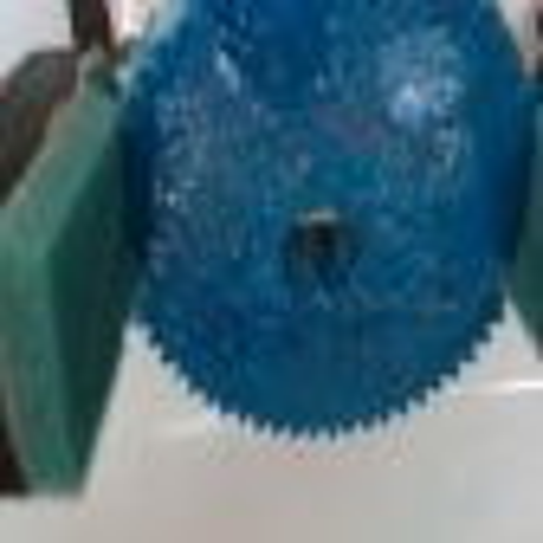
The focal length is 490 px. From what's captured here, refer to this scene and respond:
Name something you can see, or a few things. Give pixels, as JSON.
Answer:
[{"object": "blue gear", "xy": [300, 210]}]

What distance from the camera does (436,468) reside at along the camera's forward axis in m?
0.416

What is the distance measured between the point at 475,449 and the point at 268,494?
194 mm

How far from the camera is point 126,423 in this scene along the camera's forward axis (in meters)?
0.403

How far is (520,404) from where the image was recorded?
1.312 ft

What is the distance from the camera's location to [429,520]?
0.432m

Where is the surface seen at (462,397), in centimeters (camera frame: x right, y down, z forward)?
(16.2, 10.9, 39.9)

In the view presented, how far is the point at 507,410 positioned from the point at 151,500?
0.335 metres

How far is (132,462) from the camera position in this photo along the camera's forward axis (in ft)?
1.352

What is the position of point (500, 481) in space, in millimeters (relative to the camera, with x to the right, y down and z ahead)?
(218, 203, 424)

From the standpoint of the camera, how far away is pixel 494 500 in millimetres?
429

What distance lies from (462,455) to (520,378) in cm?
9.0

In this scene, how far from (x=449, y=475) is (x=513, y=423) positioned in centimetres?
7.6

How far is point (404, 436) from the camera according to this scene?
40.7 cm

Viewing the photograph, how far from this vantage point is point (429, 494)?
1.389 feet
